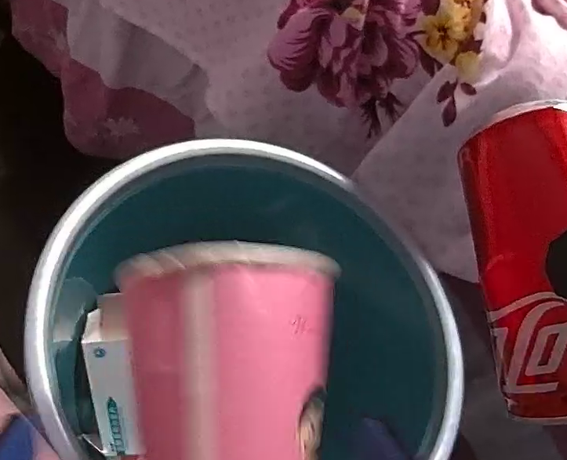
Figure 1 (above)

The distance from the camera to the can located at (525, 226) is 13 cm.
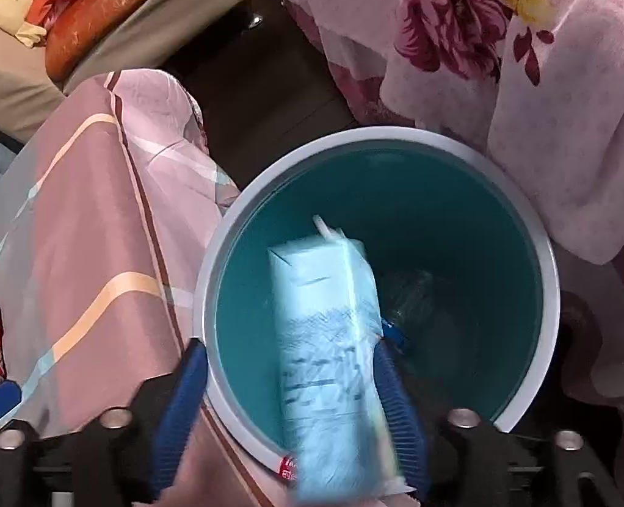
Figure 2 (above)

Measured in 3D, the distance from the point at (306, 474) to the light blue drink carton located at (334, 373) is 6 cm.
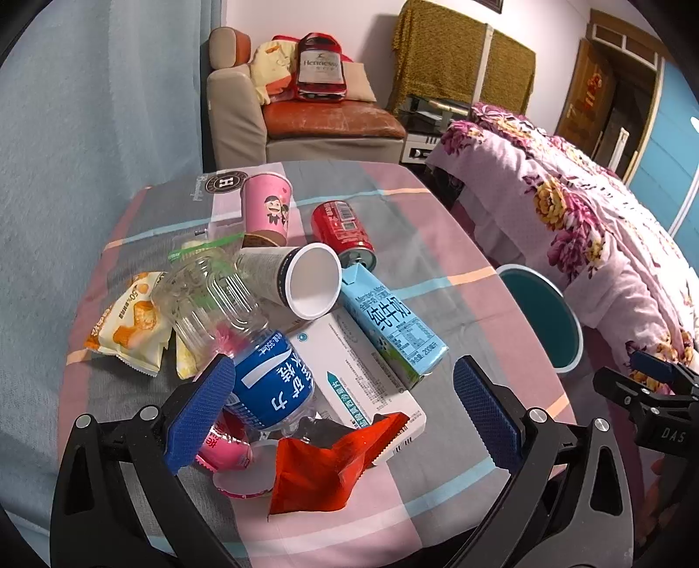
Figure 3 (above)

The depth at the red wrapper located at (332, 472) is 11 cm.
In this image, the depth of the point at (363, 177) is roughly 48 cm.
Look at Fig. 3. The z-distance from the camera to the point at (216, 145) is 94 cm.
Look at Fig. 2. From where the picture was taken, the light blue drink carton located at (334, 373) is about 19 cm away.
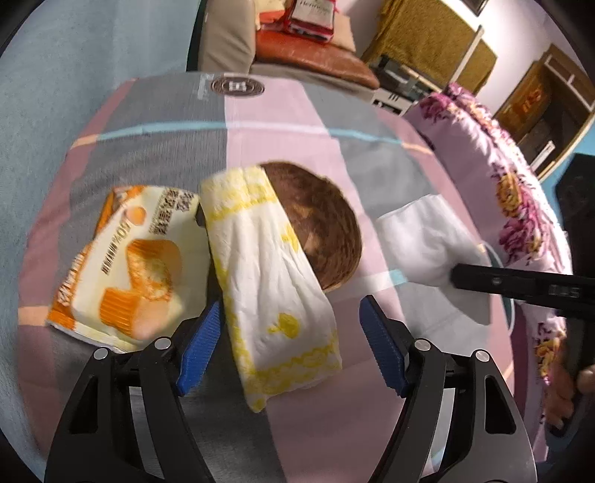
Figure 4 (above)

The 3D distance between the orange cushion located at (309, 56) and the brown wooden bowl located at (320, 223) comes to 100 cm.
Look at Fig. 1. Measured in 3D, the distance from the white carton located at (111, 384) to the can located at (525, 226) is 28 cm.
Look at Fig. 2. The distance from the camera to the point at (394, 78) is 27 cm.
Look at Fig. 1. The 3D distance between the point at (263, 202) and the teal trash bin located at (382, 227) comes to 8 cm.
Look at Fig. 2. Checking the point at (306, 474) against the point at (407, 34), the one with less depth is the point at (306, 474).
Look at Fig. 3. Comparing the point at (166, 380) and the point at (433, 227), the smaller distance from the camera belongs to the point at (166, 380).
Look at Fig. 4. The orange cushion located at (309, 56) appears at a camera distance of 77 cm.
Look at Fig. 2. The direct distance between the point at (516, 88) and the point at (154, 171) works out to 34 cm.
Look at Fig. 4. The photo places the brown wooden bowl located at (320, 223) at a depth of 19 cm.
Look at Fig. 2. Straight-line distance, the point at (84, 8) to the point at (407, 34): 113 cm.
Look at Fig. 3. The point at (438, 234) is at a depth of 38 cm.
